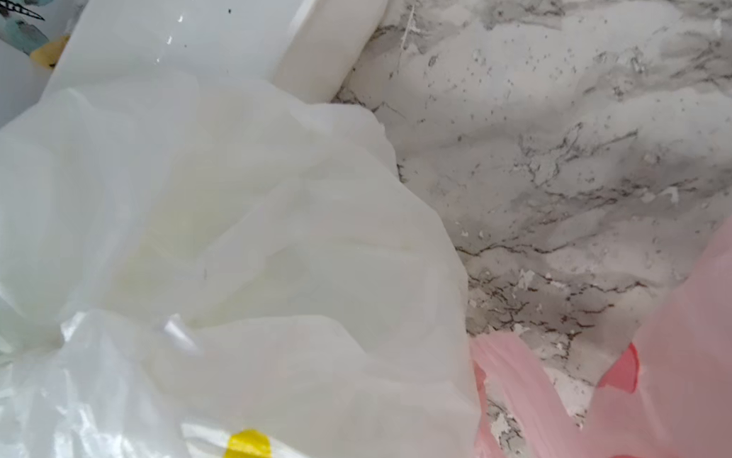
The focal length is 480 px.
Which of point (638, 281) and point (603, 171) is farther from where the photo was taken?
point (603, 171)

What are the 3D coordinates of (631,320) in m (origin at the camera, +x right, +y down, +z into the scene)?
(0.128, 0.041, 0.216)

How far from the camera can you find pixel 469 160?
0.285m

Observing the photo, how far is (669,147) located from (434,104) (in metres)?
0.138

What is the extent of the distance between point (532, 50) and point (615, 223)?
0.109 meters

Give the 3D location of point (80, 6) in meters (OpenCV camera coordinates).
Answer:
(-0.339, -0.245, 0.625)

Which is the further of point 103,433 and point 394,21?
point 394,21

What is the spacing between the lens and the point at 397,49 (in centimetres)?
33.4

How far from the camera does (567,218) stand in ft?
0.802

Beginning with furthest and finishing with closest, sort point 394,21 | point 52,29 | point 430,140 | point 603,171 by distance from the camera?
point 52,29 > point 394,21 > point 430,140 > point 603,171

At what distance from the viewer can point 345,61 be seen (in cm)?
33.4

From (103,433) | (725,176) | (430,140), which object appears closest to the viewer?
(103,433)

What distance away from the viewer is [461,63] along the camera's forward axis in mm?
304

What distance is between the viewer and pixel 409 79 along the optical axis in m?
0.324

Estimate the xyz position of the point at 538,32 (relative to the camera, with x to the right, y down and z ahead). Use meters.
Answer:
(0.102, -0.105, 0.279)

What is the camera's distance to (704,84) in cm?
22.4

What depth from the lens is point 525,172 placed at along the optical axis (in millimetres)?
263

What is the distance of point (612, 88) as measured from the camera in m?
0.247

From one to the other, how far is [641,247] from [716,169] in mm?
46

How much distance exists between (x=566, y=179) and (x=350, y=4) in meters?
0.166

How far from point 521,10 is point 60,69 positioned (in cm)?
39.1

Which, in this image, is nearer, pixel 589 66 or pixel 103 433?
pixel 103 433

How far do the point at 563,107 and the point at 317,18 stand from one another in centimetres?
15.0
